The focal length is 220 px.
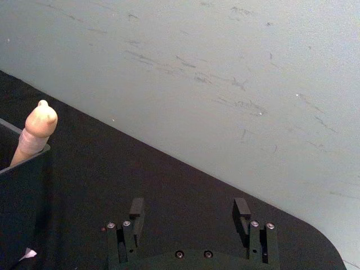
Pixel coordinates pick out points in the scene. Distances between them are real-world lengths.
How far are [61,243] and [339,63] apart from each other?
1.425 feet

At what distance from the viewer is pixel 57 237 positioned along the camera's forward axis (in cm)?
23.9

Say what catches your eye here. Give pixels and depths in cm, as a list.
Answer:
- stirring spoon [35,132]: 14.3 cm

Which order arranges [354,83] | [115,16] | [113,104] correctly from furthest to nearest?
[113,104] → [115,16] → [354,83]

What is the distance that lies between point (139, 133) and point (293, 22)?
333 millimetres

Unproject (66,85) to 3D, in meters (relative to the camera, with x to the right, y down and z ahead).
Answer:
(-0.244, -0.109, 0.478)

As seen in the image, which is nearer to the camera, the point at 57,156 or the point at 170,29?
the point at 57,156

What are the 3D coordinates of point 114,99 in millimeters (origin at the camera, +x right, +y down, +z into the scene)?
(-133, -73, 457)

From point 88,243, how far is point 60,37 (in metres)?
0.398

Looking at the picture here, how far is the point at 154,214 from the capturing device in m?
0.311

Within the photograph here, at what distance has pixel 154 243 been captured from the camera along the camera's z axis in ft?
0.900

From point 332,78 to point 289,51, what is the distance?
0.076 metres

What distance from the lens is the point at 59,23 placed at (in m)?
0.432

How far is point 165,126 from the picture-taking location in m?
0.446

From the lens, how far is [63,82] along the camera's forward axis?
0.478 metres

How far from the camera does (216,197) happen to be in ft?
1.256

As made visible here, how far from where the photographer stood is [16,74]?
50.6cm

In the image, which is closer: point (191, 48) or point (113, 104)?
point (191, 48)
